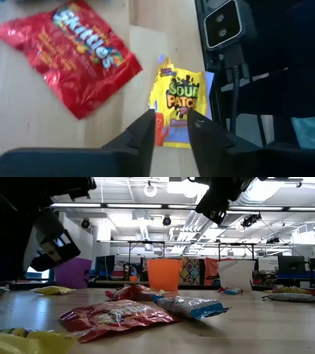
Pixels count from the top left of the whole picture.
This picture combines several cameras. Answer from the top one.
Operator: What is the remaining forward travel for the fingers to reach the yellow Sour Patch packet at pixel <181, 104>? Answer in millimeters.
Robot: Approximately 46 millimeters.
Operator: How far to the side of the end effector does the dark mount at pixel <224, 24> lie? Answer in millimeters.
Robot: 62 millimeters right, more or less.
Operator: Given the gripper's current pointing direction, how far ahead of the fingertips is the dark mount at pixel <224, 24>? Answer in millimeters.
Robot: Close to 93 millimeters.
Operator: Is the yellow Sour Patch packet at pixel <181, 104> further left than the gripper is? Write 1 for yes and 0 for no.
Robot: 0
